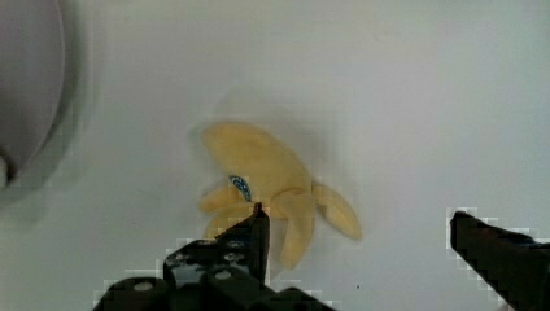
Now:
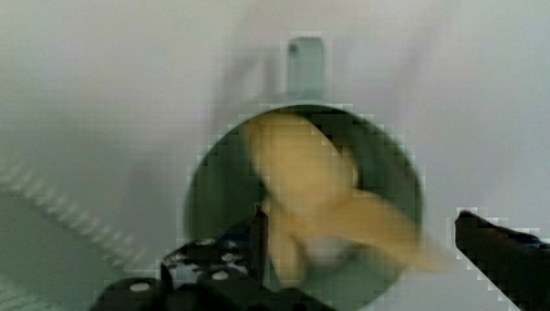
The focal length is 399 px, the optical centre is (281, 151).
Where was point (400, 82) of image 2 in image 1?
out of view
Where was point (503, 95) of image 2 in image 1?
out of view
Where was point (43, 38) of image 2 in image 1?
out of view
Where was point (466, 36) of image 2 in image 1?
out of view
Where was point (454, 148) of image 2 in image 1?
out of view
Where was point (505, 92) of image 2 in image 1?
out of view
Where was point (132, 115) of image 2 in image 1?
out of view
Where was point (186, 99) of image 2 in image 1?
out of view
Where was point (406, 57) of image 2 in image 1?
out of view
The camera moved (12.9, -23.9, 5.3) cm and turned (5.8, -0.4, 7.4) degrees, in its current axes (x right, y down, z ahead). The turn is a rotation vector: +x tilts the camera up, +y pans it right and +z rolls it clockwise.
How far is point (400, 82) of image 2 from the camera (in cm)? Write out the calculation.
Same point in image 1: out of view, so can't triangulate
Depth by eye ≈ 26.9 cm
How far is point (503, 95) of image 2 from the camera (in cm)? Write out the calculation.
Same point in image 1: out of view, so can't triangulate
Depth by eye ≈ 26.3 cm
